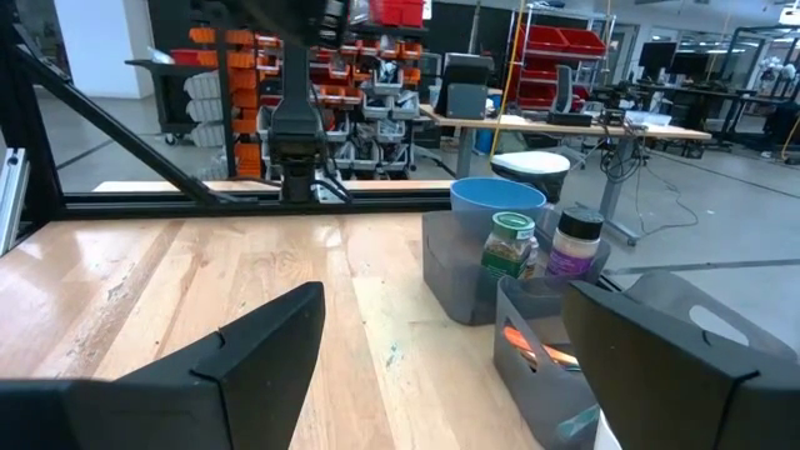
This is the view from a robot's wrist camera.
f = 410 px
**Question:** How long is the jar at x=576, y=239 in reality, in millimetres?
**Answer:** 78

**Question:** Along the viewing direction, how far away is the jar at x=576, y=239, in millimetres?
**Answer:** 438

